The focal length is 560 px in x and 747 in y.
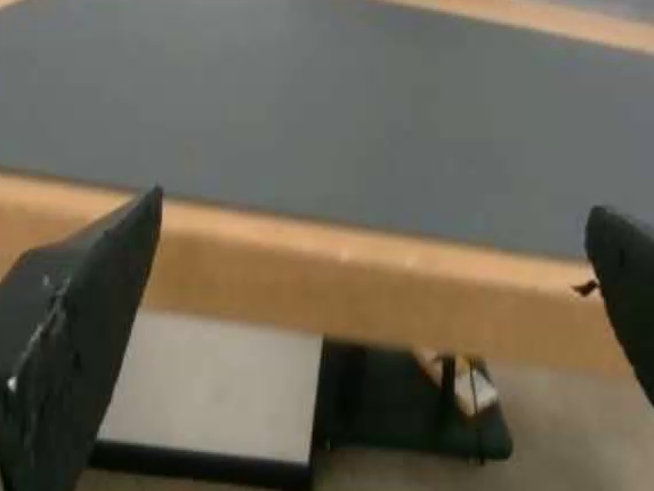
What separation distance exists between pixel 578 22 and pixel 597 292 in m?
0.589

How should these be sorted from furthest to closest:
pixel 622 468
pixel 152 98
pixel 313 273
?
pixel 622 468 → pixel 152 98 → pixel 313 273

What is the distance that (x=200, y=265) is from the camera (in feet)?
0.580

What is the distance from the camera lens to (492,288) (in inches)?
7.17

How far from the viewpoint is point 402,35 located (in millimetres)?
417

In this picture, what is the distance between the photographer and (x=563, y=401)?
4.649ft

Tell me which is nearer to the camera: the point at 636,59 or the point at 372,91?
the point at 372,91

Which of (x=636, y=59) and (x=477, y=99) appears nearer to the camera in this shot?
(x=477, y=99)

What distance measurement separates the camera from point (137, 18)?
0.336 m

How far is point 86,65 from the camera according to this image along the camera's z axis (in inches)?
10.17

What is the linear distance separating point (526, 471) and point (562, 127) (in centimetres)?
106.5

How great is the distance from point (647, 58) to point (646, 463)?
1044 mm

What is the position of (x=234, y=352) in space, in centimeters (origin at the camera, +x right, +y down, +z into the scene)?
(-16.9, 14.7, 102.3)

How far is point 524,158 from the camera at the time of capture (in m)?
0.259

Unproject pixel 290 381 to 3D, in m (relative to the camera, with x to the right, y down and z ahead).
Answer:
(-0.068, 0.191, 1.045)

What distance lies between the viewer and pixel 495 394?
126.1 cm

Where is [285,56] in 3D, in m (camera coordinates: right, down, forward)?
(-0.024, -0.083, 0.322)

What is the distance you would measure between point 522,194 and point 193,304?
0.443 ft

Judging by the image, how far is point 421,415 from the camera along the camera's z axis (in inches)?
48.23

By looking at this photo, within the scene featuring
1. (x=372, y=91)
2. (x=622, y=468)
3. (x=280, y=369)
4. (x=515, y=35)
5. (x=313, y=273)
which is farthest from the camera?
(x=622, y=468)

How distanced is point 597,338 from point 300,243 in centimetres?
10.4

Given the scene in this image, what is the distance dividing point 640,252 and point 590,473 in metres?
1.322

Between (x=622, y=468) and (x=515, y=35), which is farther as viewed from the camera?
(x=622, y=468)
